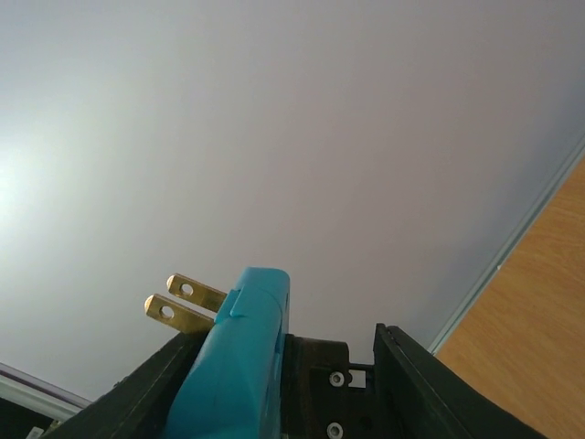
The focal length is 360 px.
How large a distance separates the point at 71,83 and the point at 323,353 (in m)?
0.553

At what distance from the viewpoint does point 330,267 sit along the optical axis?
593mm

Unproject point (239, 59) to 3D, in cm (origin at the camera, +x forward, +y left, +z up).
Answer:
(51.3, 7.3, 22.5)

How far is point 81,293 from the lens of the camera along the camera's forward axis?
1.976 ft

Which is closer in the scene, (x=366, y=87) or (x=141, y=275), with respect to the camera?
(x=366, y=87)

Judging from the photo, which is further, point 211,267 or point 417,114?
point 211,267

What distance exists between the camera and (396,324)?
623 millimetres

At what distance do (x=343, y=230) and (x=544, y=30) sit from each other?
16.34 inches

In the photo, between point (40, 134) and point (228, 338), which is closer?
point (228, 338)

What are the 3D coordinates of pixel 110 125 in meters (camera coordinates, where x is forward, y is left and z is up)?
(0.535, 0.269, 0.137)

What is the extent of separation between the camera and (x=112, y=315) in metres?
0.611

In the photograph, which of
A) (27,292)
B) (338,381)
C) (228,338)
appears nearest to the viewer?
(228,338)

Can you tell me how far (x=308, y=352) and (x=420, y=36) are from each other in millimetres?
518

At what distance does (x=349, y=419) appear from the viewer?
0.562 feet

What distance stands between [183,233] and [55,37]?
33.2cm

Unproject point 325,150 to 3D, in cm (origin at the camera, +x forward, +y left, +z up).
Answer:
(54.6, -5.5, 10.1)

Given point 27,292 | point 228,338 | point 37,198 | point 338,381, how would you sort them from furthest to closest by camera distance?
point 27,292
point 37,198
point 338,381
point 228,338

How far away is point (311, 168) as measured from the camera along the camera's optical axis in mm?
552

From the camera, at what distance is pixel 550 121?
55.1 centimetres

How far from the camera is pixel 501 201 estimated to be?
0.577 meters

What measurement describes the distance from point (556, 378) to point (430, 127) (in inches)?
14.02

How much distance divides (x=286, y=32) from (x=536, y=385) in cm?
53.5

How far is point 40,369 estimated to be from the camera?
63.7cm
